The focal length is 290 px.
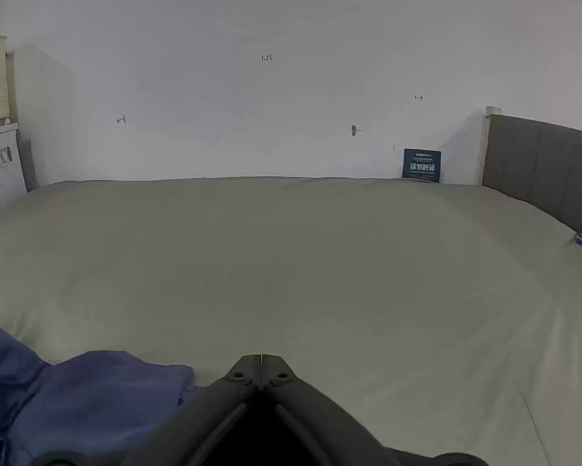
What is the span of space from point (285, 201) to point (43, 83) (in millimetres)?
1349

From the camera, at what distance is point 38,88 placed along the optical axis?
0.933 m

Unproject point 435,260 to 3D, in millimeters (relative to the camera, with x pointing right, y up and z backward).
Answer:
(270, -50, -496)

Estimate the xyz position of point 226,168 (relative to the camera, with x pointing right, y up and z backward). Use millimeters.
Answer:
(-260, 262, -1131)

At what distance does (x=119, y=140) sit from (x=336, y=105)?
0.928 metres

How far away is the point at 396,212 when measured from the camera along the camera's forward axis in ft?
2.372

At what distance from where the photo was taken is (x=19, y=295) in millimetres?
343

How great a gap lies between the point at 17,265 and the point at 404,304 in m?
0.747

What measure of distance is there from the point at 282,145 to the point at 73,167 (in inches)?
39.94

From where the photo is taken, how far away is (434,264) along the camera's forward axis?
48.2 cm

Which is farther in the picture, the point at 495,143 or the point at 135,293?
the point at 495,143

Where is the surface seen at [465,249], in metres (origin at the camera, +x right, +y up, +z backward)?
(0.364, -0.033, -0.534)

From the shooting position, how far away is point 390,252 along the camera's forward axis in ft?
1.719

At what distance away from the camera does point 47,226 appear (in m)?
0.617

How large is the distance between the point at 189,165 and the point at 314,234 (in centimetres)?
76.0

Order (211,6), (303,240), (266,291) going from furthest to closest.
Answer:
(211,6), (303,240), (266,291)

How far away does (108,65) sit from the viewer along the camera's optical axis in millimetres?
930

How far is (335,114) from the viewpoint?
104.9 cm

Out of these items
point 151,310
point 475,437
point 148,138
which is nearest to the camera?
point 475,437

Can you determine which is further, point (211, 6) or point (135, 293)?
point (211, 6)

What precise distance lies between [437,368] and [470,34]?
129.8 centimetres

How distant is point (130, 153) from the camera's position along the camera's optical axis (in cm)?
109.5

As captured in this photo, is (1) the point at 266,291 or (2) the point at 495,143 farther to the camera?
(2) the point at 495,143
